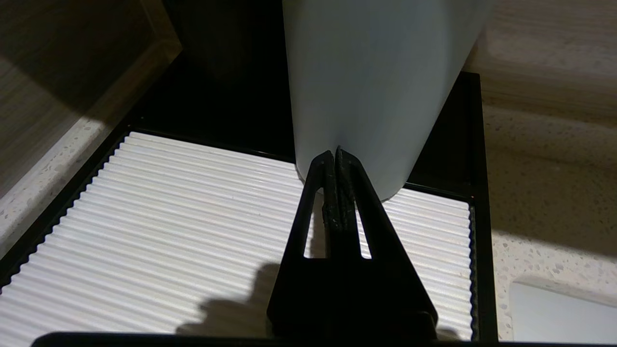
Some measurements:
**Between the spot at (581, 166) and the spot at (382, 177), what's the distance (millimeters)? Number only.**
215

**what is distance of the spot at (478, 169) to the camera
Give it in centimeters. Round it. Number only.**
17

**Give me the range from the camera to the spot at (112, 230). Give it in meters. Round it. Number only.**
0.15

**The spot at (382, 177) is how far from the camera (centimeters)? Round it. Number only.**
14

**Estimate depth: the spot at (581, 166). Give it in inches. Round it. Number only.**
10

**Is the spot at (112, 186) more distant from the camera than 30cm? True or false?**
false

